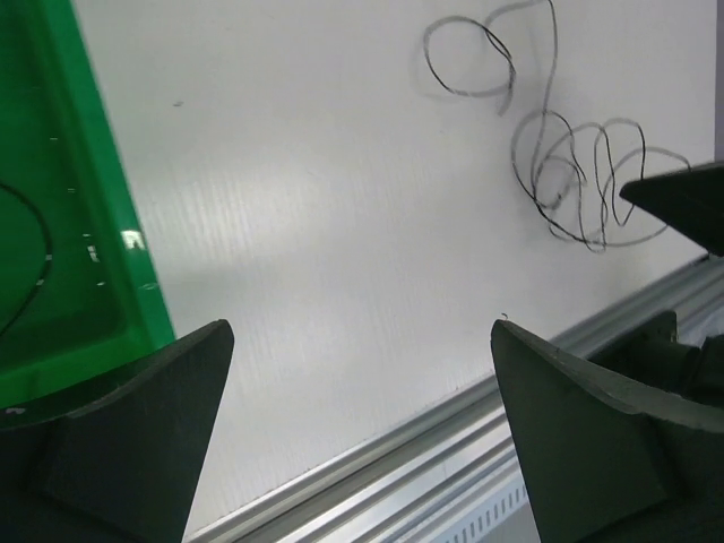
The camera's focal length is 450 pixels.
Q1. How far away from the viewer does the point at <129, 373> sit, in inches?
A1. The camera is 3.8 in from the point at <129, 373>.

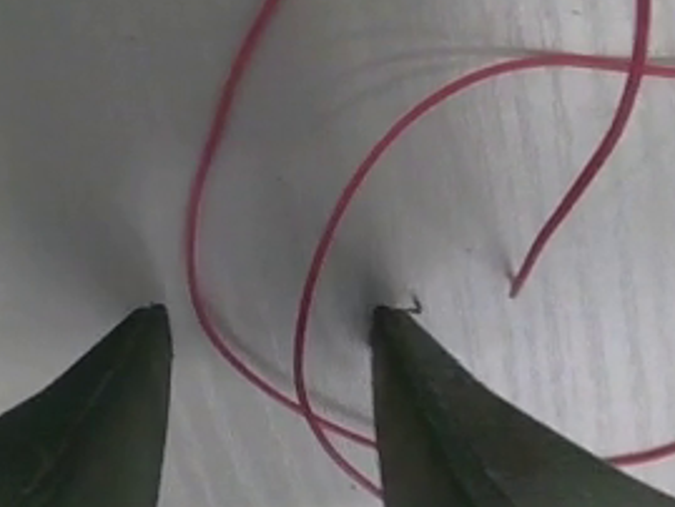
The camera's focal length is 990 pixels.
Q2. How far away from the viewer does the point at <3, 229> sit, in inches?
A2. The camera is 5.5 in from the point at <3, 229>.

